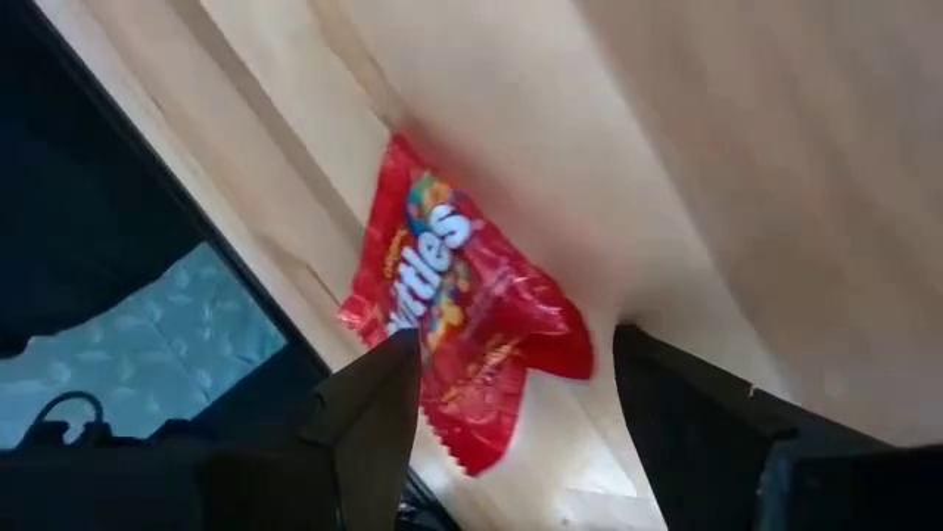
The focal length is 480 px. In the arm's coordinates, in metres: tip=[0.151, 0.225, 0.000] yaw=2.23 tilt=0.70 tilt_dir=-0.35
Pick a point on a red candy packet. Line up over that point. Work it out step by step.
Red candy packet: pixel (464, 326)
Where the gripper would land: (526, 346)
Gap right in the picture ≈ -0.014 m
Gap up in the picture ≈ 0.002 m
Picture right, in the arm's axes = (cos(yaw), sin(yaw)) = (cos(2.23), sin(2.23)) = (-0.612, 0.790)
Picture up, in the arm's axes = (-sin(yaw), cos(yaw)) = (-0.790, -0.612)
Move = gap right × picture right + gap up × picture up = -0.014 × (-0.612, 0.790) + 0.002 × (-0.790, -0.612) = (0.007, -0.012) m
Target = tip + move = (0.151, 0.225) + (0.007, -0.012) = (0.158, 0.213) m
Distance to move = √(0.007² + (-0.012)²) = 0.014 m
Lined up to begin with (within 0.02 m)? 0.014 < 0.02, so yes
